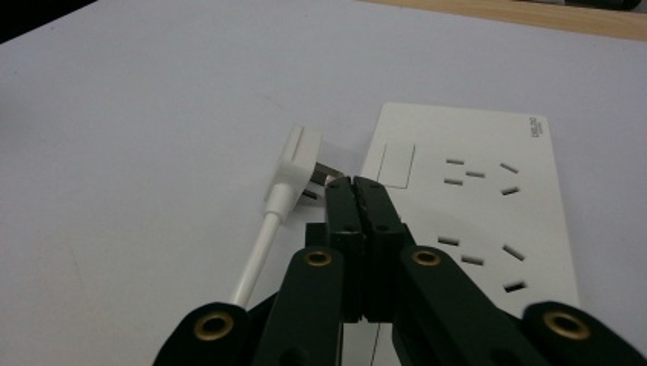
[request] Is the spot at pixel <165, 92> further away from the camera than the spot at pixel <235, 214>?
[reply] yes
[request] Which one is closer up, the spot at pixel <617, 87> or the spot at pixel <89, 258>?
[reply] the spot at pixel <89, 258>
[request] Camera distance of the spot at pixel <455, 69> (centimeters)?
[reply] 24.8 centimetres
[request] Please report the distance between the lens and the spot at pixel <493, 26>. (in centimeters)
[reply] 28.3 centimetres
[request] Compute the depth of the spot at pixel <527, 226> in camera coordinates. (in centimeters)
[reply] 13.0 centimetres
